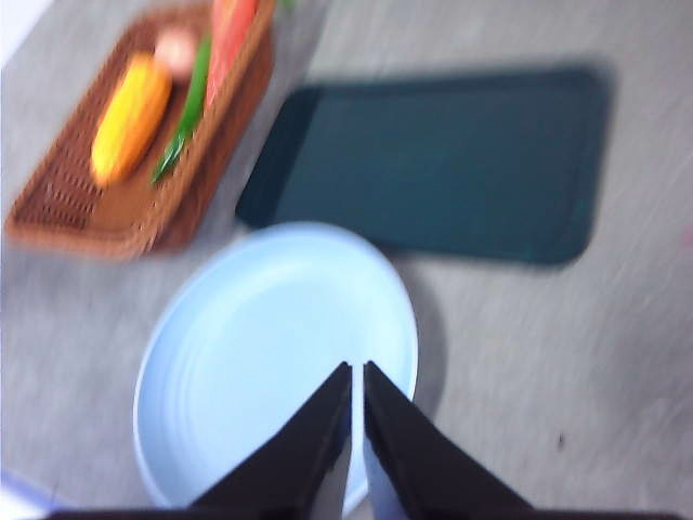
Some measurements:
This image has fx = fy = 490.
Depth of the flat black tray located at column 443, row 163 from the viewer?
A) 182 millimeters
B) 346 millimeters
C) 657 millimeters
B
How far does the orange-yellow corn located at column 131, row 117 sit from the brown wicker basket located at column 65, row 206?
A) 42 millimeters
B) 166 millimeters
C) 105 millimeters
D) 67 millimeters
C
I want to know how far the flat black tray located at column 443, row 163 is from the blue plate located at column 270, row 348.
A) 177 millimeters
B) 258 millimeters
A
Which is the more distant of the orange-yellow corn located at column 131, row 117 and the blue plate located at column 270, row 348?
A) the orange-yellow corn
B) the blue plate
A
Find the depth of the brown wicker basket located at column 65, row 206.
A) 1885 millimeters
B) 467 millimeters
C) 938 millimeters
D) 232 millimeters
B
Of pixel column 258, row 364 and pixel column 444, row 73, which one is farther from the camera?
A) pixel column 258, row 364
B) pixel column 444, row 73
B
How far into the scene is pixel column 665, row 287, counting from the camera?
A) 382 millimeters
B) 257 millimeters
B
